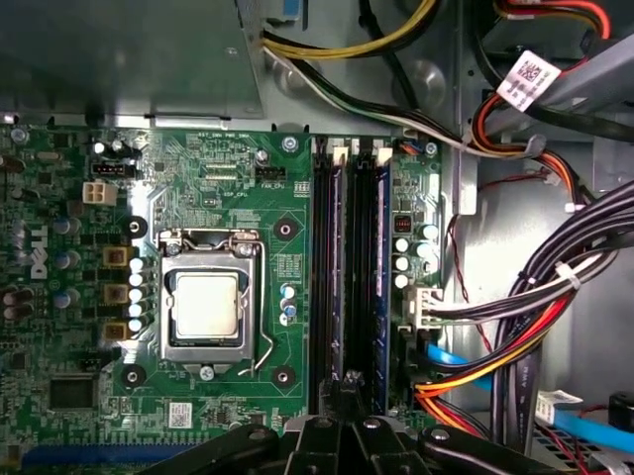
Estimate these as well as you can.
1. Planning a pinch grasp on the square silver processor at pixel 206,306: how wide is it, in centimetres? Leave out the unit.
3.1
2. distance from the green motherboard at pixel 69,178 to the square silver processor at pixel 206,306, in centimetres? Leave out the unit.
9.3
